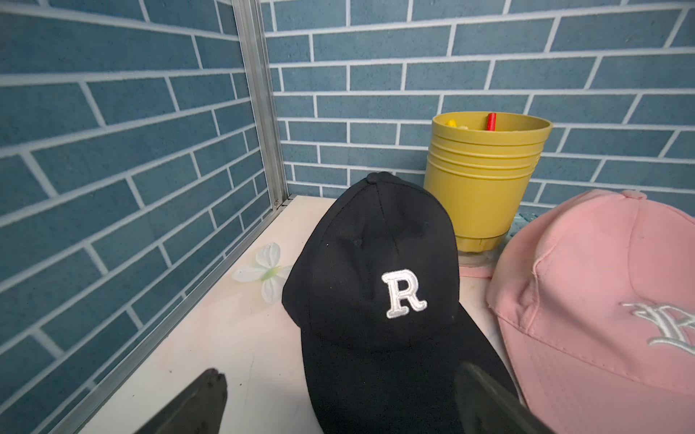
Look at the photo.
Operator: Need depth of the point at [136, 263] from the camera.
Robot: 30.0cm
Operator: Could you estimate how far the point at [402, 288] is from the camera?
Robot: 20.6cm
Operator: Can you tell how far the pink cap at pixel [601, 300] is from the camera?
Robot: 19.4cm
Operator: Determine whether the point at [584, 341] is positioned farther from the camera than the point at [135, 172].
Robot: no
Operator: Check if the point at [226, 189] is closer to camera than the point at [608, 303].
Robot: no
Operator: the depth at the point at [535, 318]?
Robot: 21.3cm
